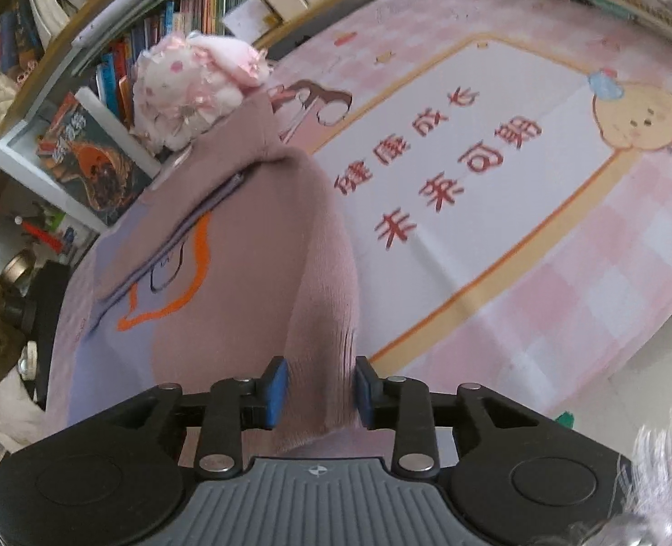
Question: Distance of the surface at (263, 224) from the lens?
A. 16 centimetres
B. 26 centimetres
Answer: B.

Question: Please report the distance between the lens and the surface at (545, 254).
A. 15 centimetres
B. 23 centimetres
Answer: A.

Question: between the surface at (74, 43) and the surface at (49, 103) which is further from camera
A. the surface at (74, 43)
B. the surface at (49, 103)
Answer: B.

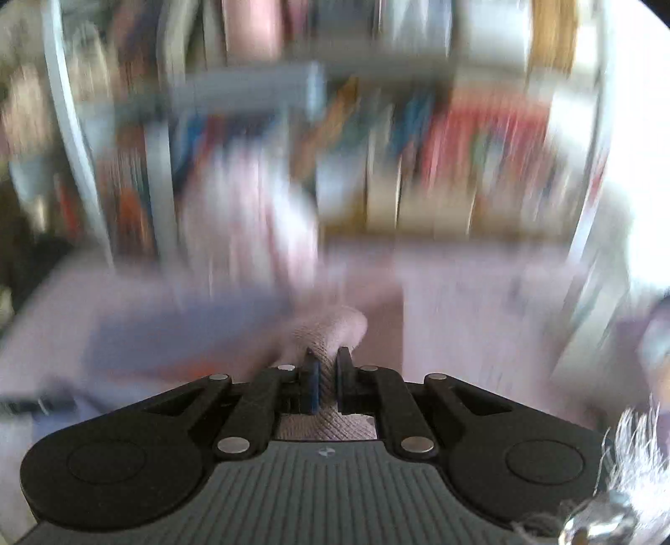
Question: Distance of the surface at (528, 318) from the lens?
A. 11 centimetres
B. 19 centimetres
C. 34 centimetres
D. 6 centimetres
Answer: C.

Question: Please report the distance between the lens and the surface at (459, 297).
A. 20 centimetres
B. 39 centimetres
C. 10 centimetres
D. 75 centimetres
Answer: B.

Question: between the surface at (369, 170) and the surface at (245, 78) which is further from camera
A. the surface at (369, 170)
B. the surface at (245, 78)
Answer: A.

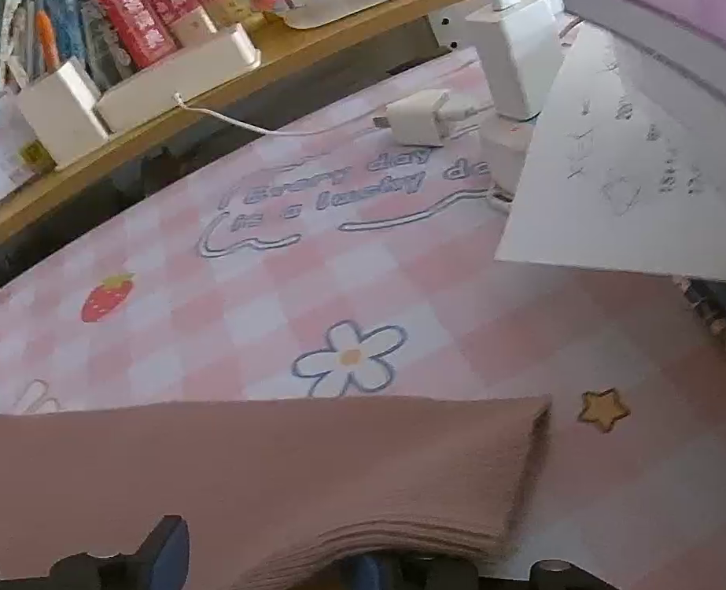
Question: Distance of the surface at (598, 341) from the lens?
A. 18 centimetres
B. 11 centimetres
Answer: A.

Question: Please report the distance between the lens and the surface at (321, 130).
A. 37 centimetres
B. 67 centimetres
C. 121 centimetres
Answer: A.

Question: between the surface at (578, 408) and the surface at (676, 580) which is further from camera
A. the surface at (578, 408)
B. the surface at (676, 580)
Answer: A.

